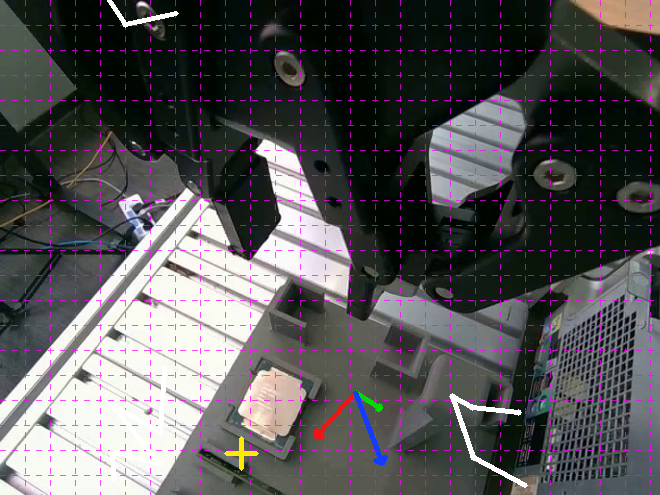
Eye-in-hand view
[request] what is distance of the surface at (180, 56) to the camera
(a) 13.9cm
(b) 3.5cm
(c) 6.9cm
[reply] c
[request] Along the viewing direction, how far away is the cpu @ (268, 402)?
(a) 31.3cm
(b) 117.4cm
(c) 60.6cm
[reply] a
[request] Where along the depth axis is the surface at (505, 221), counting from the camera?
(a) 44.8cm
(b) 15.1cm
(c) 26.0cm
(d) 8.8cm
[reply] d
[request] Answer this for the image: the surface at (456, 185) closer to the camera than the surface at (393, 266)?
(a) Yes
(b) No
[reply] b
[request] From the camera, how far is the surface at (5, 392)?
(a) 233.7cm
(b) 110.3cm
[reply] b
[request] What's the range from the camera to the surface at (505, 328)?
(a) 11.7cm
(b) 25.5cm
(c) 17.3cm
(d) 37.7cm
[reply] d
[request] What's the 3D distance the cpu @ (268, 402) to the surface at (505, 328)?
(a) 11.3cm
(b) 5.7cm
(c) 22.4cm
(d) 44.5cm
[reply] c
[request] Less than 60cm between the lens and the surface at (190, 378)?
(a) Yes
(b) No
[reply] a
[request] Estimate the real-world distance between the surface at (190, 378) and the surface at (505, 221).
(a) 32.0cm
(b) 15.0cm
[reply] a
